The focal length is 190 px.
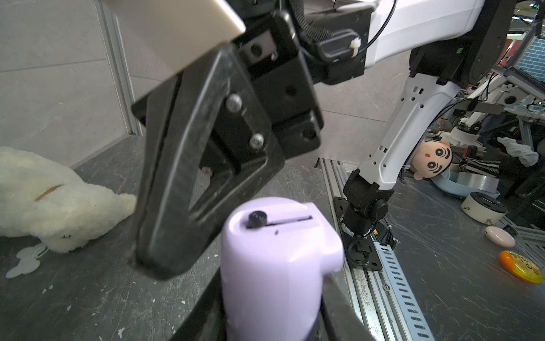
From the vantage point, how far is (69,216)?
305mm

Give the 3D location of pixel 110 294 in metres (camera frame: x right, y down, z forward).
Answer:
(-0.257, 0.198, 0.303)

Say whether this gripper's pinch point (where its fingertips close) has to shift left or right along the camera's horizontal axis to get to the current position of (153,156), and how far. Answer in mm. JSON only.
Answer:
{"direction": "left", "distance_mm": 44}

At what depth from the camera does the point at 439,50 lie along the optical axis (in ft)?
0.910

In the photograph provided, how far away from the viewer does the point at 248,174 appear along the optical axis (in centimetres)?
10.1

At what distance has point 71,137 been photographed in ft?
1.781

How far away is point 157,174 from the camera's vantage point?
0.222 ft

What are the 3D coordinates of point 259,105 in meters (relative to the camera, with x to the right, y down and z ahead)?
(-0.007, -0.030, 0.107)

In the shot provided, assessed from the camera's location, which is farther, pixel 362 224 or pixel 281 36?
pixel 362 224

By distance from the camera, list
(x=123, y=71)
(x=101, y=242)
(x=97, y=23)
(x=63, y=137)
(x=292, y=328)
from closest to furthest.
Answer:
(x=292, y=328)
(x=101, y=242)
(x=63, y=137)
(x=97, y=23)
(x=123, y=71)

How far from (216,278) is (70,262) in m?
0.427

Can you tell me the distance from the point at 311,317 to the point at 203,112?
0.265ft

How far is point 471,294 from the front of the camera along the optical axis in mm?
396

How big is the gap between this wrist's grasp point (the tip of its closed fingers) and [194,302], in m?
0.298

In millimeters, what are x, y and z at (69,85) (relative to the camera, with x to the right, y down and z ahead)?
(-557, -198, 522)

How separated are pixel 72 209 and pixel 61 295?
122mm

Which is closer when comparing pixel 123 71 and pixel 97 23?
pixel 97 23

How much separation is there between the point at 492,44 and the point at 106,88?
3.046 ft

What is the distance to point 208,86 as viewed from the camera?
79 millimetres

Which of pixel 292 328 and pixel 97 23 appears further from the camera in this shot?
pixel 97 23

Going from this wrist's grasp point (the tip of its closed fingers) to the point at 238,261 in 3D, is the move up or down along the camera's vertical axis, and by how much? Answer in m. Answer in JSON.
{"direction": "up", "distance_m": 0.020}

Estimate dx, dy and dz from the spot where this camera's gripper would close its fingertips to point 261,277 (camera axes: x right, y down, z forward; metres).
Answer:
(-0.003, -0.017, -0.036)

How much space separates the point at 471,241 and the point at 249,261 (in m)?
0.730

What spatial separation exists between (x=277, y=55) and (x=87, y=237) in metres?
0.437

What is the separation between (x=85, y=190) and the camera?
0.347 m

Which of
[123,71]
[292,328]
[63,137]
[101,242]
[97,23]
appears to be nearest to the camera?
[292,328]

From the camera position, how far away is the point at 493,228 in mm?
537
